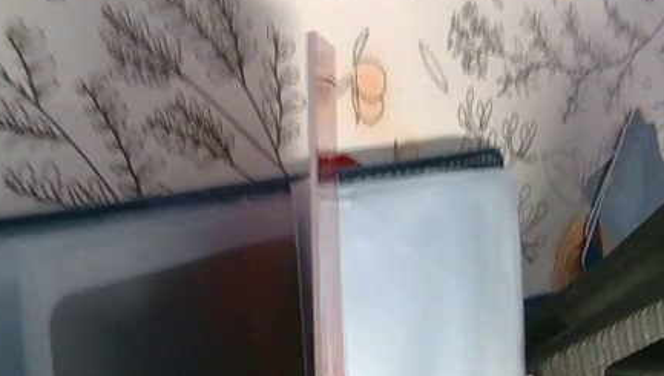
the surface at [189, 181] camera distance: 11.5 cm
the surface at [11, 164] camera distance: 9.5 cm
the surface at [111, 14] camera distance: 10.6 cm
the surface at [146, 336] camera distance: 10.9 cm
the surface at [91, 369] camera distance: 10.2 cm
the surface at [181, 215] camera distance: 11.4 cm
